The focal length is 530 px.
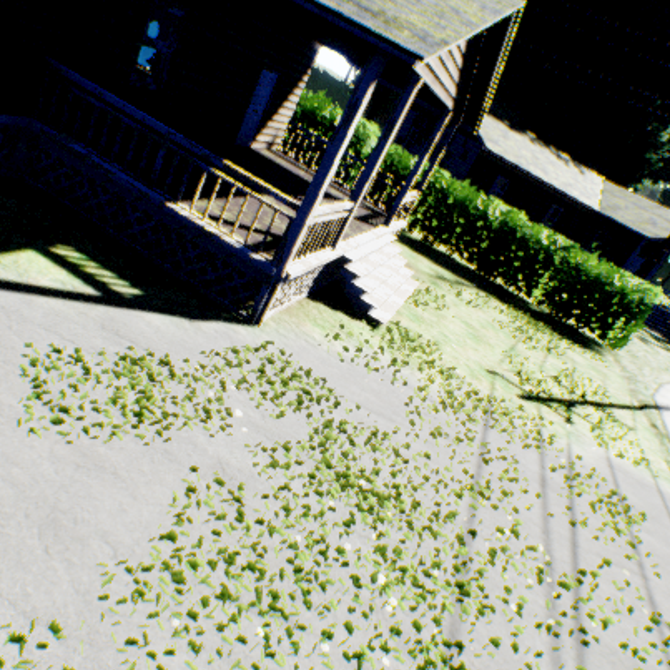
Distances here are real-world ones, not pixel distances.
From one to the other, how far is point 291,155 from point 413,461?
1329 centimetres

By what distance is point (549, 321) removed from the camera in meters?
19.8

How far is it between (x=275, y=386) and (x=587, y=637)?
4686 millimetres

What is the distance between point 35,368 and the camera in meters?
5.55

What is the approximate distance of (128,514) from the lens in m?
4.58

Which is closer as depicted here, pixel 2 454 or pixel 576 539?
pixel 2 454

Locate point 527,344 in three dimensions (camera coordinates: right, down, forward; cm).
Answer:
(568, 29, 1556)

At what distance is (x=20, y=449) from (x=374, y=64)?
6.01 metres

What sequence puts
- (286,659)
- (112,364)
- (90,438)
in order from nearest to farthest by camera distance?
(286,659), (90,438), (112,364)

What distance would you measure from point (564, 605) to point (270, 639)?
12.7 feet

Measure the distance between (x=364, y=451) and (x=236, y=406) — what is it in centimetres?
179

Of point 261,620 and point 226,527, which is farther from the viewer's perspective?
point 226,527

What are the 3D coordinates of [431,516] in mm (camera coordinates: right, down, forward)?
(1182, 2213, 6493)

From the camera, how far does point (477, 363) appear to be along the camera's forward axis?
12.1 metres

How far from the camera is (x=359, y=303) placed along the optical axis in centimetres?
1111

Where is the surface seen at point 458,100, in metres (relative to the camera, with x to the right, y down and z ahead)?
(3.18, -6.05, 13.66)

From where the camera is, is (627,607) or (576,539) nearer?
(627,607)

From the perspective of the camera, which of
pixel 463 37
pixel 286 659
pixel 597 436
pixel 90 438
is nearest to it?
pixel 286 659

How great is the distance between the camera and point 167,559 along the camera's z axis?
4384 mm

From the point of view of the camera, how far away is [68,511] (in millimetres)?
4349

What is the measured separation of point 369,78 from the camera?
275 inches

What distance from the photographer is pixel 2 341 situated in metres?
5.66

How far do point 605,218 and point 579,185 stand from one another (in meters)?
3.13
